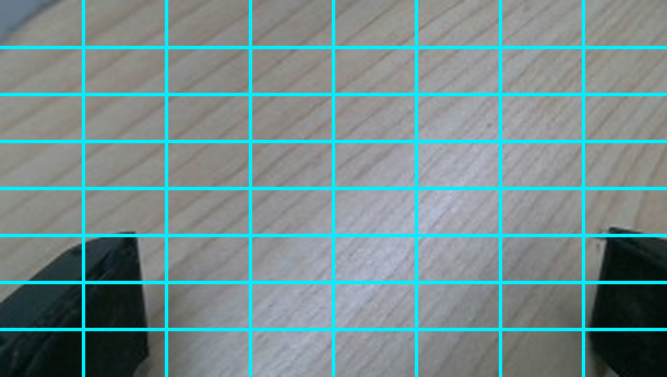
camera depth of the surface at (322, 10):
13.8 cm
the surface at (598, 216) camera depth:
11.1 cm
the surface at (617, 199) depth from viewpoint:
11.3 cm
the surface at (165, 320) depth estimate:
10.0 cm
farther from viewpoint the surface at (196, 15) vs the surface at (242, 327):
The surface at (196, 15)
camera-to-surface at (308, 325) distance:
10.0 cm
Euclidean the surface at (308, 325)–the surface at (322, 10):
8.1 cm
